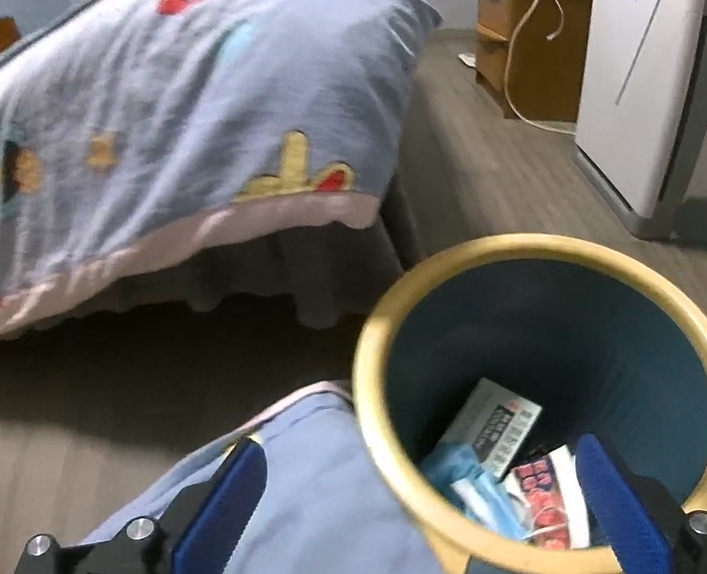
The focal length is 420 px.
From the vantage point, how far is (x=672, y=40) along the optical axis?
0.450m

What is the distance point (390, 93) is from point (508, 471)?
0.331m

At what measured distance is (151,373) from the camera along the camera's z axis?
60.8 centimetres

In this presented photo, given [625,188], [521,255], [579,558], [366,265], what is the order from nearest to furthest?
[579,558]
[521,255]
[366,265]
[625,188]

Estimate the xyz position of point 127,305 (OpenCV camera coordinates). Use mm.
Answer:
(-304, 17, 496)

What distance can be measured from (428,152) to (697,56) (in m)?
0.704

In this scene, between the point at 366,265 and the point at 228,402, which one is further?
the point at 228,402

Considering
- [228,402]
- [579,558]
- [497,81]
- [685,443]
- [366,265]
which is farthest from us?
[497,81]

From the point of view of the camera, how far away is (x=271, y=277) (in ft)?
1.495

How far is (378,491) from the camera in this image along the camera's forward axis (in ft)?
0.679

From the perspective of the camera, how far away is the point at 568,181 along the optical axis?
2.875 feet

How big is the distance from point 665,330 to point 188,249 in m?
0.377

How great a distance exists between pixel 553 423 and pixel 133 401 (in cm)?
59.6

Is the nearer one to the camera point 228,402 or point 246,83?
point 246,83

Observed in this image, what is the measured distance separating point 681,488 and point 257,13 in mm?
439

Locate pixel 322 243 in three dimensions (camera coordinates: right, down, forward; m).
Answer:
(-0.031, -0.043, 0.409)

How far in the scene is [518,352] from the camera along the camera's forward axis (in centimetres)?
37.1

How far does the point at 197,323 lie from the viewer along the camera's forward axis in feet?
2.191

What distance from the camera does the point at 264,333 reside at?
633 mm

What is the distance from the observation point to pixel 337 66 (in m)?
0.230

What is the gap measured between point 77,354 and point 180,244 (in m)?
0.558

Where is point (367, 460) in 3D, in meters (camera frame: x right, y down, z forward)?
(0.006, 0.099, 0.224)
